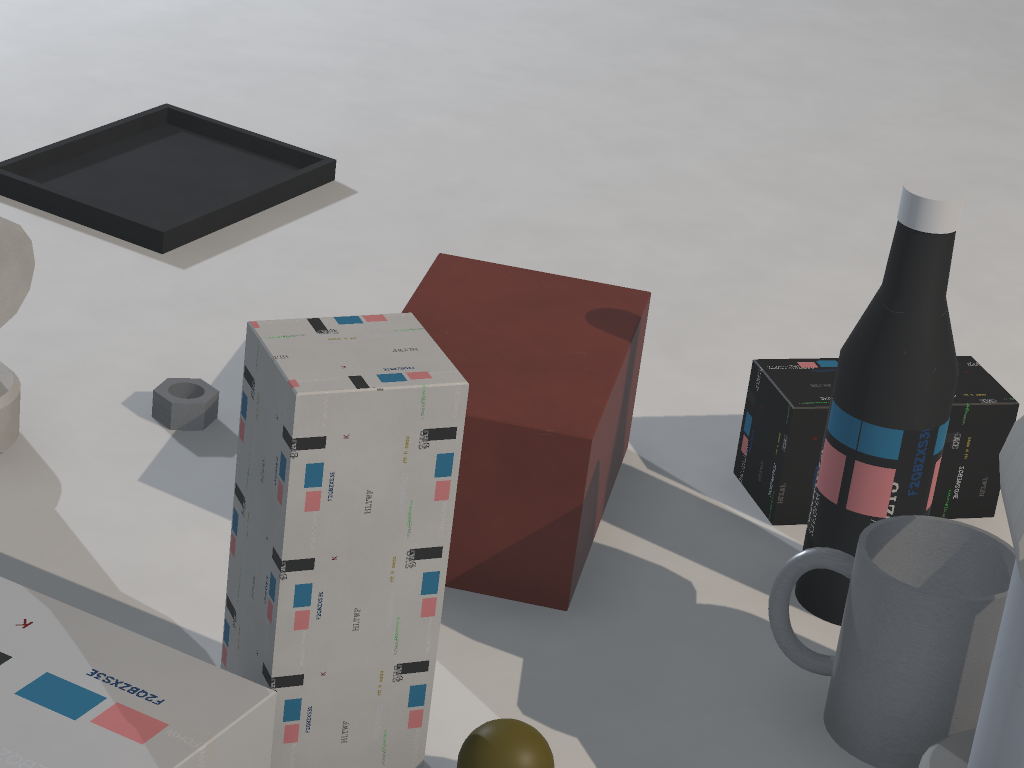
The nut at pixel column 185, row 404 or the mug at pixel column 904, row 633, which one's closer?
the mug
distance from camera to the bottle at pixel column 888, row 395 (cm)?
122 centimeters
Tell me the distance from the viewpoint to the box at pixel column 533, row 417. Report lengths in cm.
123 centimeters
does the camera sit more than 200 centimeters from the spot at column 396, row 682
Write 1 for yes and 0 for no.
0
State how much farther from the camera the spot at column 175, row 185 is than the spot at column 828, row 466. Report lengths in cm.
46 centimeters
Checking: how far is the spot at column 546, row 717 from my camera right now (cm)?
117 centimeters
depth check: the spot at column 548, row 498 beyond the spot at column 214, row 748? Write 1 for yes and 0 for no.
1
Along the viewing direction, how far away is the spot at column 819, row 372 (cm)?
138 centimeters
